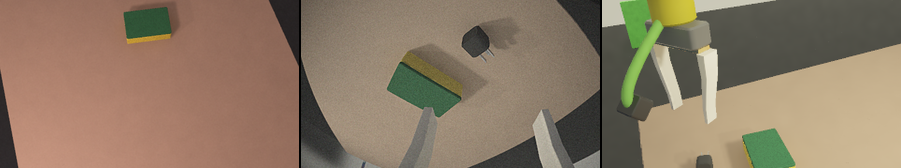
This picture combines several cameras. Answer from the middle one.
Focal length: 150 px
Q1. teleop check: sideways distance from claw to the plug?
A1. Left 0.8 cm

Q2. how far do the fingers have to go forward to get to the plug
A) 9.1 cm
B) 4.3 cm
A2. A) 9.1 cm

